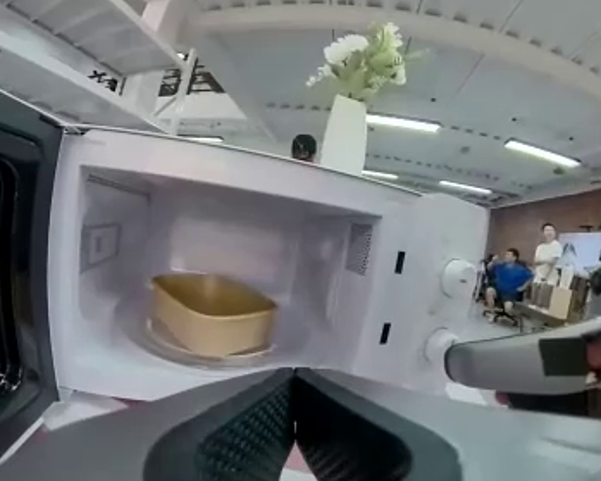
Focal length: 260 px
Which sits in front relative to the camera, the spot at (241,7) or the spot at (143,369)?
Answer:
The spot at (143,369)
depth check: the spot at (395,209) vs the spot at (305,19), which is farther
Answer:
The spot at (305,19)
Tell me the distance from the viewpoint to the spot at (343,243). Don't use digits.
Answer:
Thirty-two centimetres
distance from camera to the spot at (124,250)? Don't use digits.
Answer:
Thirty-six centimetres
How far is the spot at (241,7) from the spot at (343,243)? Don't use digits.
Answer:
Two hundred sixty-five centimetres
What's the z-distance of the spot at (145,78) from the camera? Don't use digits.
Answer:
One hundred forty-seven centimetres
